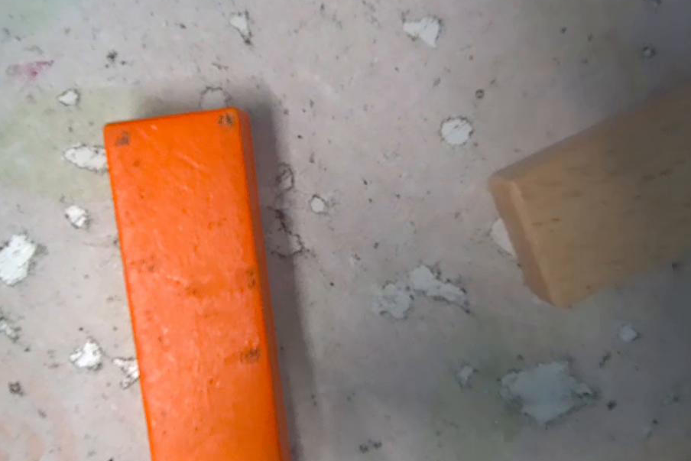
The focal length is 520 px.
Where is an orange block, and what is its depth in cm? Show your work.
Position in the image: (182, 167)
Opposite edges: (134, 336), (270, 319)
Apparent size = √((270 − 134)² + (336 − 319)²) = 137 px
Physical size ≈ 2.9 cm
Distance from the camera = focal length × physical size / apparent size = 520 × 2.9 / 137 = 11.0 cm
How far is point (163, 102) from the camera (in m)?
0.120
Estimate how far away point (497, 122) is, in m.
0.121
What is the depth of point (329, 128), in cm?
12.1
